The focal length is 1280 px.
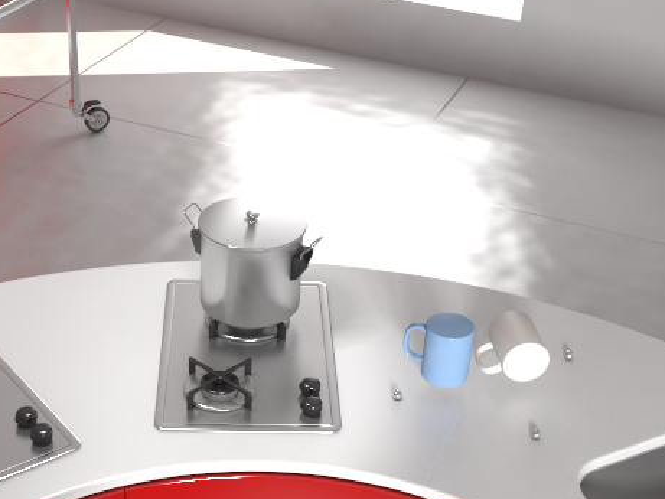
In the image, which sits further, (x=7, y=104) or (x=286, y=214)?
(x=7, y=104)

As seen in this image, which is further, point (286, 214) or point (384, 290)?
point (384, 290)

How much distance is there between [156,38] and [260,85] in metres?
0.70

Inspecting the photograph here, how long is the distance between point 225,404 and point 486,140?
3214mm

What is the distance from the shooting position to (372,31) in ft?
18.8

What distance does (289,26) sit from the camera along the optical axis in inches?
231

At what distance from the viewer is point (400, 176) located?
479 centimetres

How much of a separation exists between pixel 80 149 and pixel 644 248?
211cm

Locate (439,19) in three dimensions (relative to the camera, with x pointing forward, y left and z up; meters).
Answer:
(5.59, -0.46, 1.00)

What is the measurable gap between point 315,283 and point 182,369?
37cm

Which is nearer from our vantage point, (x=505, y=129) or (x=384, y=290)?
(x=384, y=290)

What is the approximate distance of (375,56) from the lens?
5.78m

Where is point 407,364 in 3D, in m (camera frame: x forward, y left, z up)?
(2.22, -0.13, -0.20)

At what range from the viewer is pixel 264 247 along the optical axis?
214cm

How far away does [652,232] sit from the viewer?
4530mm

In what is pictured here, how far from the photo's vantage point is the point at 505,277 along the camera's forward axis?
421 cm

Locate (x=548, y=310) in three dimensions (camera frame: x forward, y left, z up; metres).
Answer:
(2.40, -0.40, -0.11)

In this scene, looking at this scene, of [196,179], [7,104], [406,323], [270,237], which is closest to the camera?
[270,237]

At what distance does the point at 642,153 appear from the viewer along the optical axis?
5095mm

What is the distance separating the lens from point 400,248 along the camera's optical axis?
433cm

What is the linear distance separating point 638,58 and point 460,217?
132cm

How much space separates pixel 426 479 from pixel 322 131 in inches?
128

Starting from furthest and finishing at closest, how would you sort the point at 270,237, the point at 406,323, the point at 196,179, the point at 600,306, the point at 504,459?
the point at 196,179 → the point at 600,306 → the point at 406,323 → the point at 270,237 → the point at 504,459
